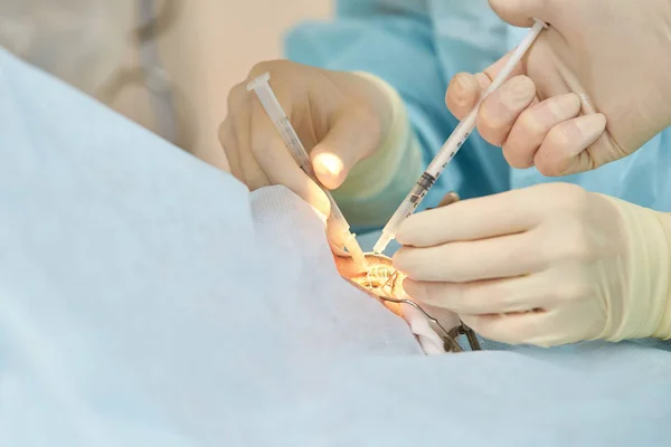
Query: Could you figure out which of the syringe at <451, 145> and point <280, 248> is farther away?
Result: the syringe at <451, 145>
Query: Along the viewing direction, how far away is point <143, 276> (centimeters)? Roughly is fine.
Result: 27 cm
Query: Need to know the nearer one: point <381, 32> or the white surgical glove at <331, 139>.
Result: the white surgical glove at <331, 139>
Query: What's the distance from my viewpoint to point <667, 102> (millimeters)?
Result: 343 mm
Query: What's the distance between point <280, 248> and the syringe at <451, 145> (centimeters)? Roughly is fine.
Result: 9 cm
